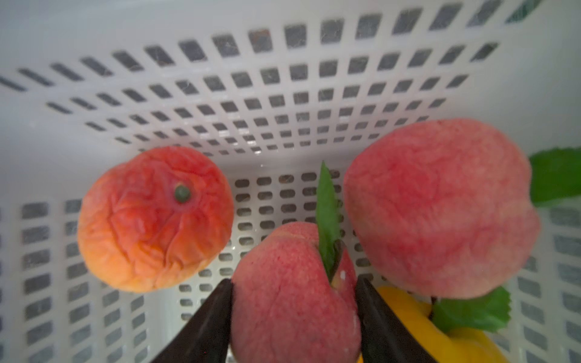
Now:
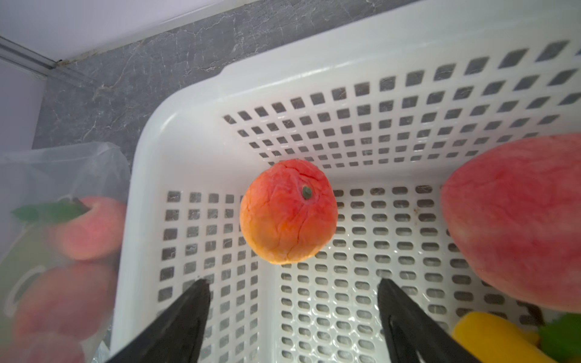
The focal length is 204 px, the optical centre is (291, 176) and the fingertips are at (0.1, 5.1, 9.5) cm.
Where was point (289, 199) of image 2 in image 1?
[148, 208]
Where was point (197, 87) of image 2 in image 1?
out of view
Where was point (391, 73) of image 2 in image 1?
[261, 24]
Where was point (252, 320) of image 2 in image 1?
[138, 353]
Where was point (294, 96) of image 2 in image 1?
[115, 48]
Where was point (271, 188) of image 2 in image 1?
[117, 194]
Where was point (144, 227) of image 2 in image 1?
out of view
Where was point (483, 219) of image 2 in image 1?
[377, 216]
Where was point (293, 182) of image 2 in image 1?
[159, 181]
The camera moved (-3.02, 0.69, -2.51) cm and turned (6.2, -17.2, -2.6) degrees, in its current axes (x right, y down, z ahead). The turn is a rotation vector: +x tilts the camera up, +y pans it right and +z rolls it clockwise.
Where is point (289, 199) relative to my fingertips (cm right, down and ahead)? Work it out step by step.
In image 1: (148, 208)
Lens distortion: small
Corrected for the turn = (148, 208) rotated by (-6.2, 17.2, 2.6) degrees = (222, 220)
Shift in x = 222 − 289 = -67 px
Pixels from centre = 222 − 291 = -69 px
Depth = (focal length × move right − pixels from centre × move ahead) ÷ shift = (204 × (-3.02) − (-69) × (-2.51)) ÷ (-67) = (-616.08 − 173.19) ÷ (-67) = -789.27 ÷ (-67) = 11.8 cm
Right of the camera = (x − centre x) × depth ÷ focal length = (289 − 291) × 11.8 ÷ 204 = -0.1 cm
Down from the camera = (y − centre y) × depth ÷ focal length = (199 − 176) × 11.8 ÷ 204 = 1.3 cm
Offset = (right, down, depth) − fingertips = (-0.1, 1.3, 11.8) − (0.1, 5.1, 9.5) = (-0.2, -3.8, 2.3) cm
If I closed now, would that point be between the fingertips? no
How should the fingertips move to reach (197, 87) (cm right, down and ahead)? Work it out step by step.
In image 1: out of view, so can't triangulate
Depth ≈ 10.7 cm
Right of the camera ≈ -5.0 cm
Down from the camera ≈ -4.4 cm
Offset = (right, down, depth) − fingertips = (-5.0, -4.4, 10.7) − (0.1, 5.1, 9.5) = (-5.1, -9.5, 1.2) cm
If I closed now, would that point be between the fingertips? no
